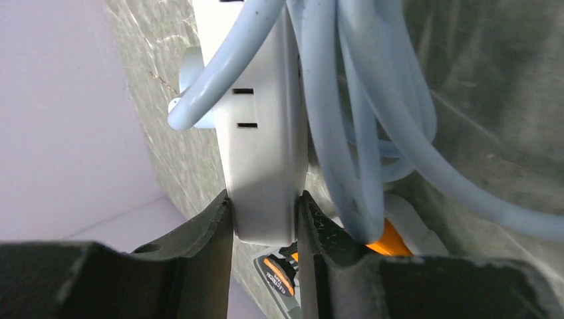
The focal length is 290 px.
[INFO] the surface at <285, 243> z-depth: 0.135 meters
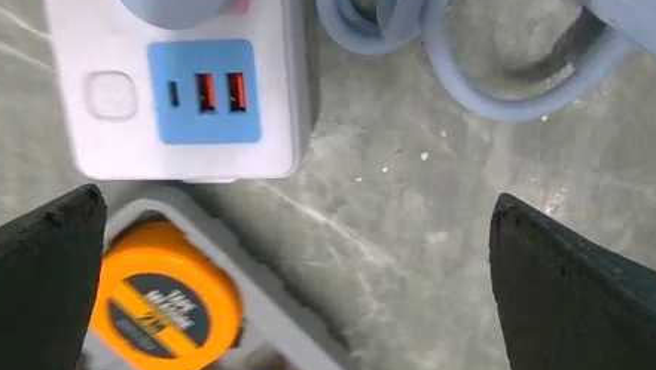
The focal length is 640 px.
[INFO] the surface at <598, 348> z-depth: 0.092 meters
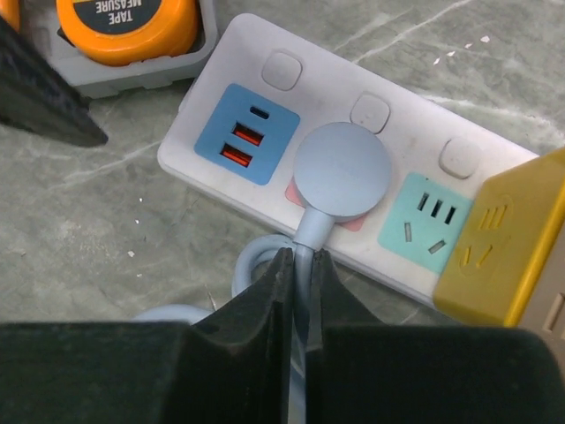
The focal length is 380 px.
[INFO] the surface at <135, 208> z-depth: 0.192 meters
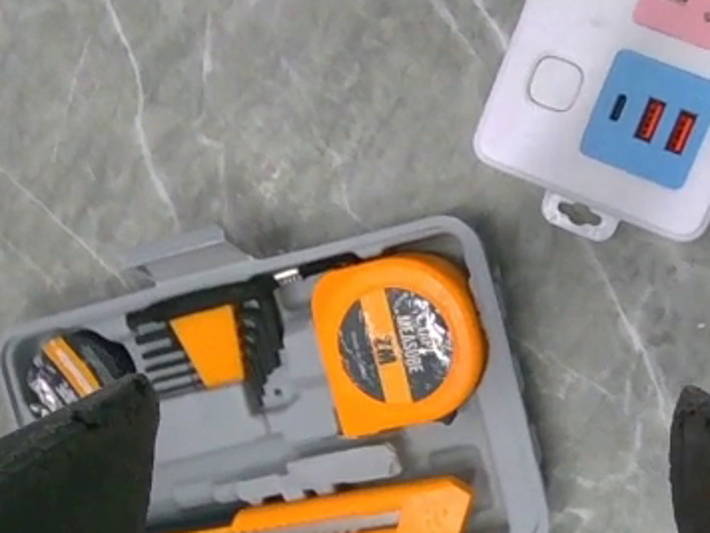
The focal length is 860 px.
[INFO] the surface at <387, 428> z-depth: 0.301 meters
